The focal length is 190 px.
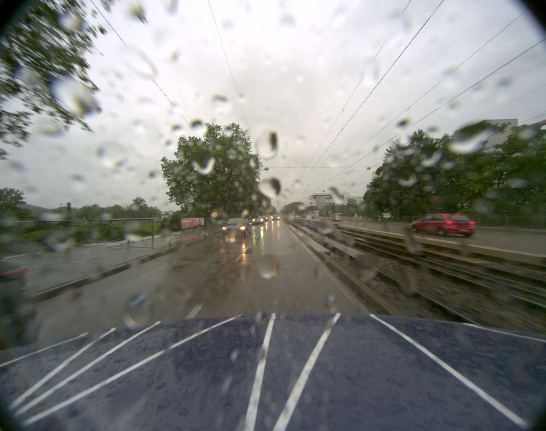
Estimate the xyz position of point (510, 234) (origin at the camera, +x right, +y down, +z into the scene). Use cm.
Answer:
(1634, 118, 1328)

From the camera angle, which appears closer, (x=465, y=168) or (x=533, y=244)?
(x=533, y=244)

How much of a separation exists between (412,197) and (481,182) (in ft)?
25.1

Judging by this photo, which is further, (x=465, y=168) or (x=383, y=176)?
(x=383, y=176)

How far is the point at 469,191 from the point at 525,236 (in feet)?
53.5

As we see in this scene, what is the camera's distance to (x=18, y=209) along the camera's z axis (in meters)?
42.3

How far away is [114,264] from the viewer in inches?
244

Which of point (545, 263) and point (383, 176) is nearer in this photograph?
point (545, 263)

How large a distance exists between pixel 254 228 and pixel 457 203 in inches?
1154

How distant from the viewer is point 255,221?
29738mm

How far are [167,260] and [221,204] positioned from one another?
2932cm

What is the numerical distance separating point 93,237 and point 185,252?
15.1 ft

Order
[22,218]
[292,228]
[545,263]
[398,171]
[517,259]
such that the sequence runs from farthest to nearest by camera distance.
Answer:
[22,218] → [398,171] → [292,228] → [517,259] → [545,263]

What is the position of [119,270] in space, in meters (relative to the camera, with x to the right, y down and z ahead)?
(-4.57, 1.56, 5.68)

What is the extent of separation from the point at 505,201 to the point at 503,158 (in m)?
6.88

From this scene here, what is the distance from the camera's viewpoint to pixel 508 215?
20.0 meters

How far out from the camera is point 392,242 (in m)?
11.2

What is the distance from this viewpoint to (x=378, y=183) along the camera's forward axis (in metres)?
39.6

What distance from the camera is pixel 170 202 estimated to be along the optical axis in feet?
99.4

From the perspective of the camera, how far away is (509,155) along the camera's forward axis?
71.4 feet

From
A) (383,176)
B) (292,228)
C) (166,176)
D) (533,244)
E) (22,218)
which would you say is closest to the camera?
(533,244)

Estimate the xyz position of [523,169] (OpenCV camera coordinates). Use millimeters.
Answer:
(27222, -5256, 20889)

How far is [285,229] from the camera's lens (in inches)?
729
